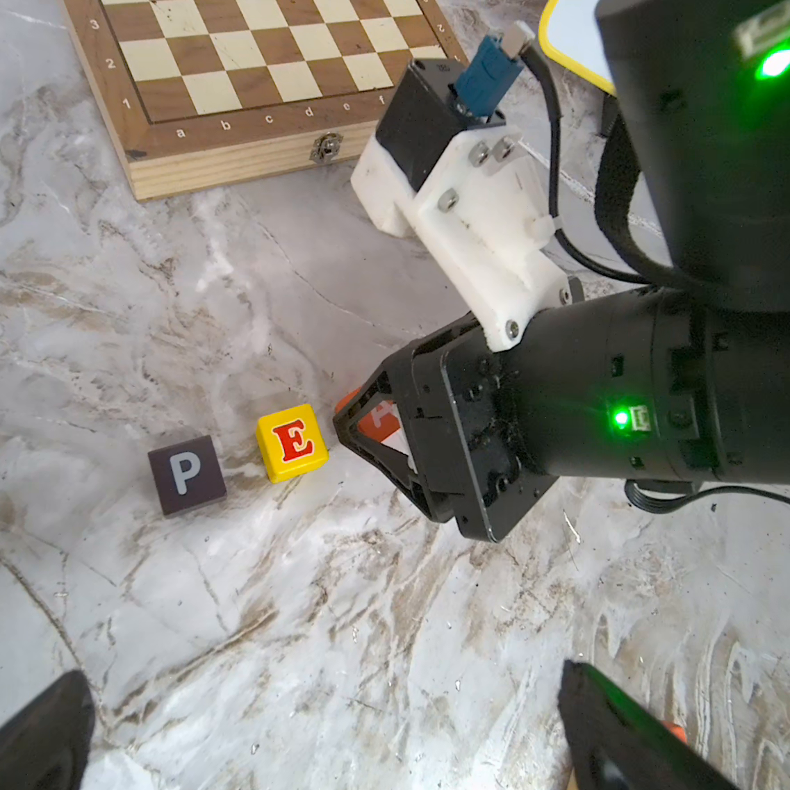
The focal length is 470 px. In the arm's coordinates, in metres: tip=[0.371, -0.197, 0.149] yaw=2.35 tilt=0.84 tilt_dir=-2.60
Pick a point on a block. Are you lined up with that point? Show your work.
Block: pixel (290, 440)
Going straight down, the gripper lands at: (259, 641)
Error right in the image ~ 0.009 m
Error up in the image ~ 0.086 m
Image right, in the arm's axes = (cos(yaw), sin(yaw)) = (cos(2.35), sin(2.35)) = (-0.703, 0.711)
Image up, in the arm's axes = (-sin(yaw), cos(yaw)) = (-0.711, -0.703)
Move = error right * image right + error up * image up = 0.009 * (-0.703, 0.711) + 0.086 * (-0.711, -0.703) = (-0.067, -0.054) m
New position = tip + move = (0.371, -0.197) + (-0.067, -0.054) = (0.304, -0.251) m
Distance to move = sqrt((-0.067)**2 + (-0.054)**2) = 0.086 m
Lined up (within 0.02 m)? 0.086 >= 0.02, so no
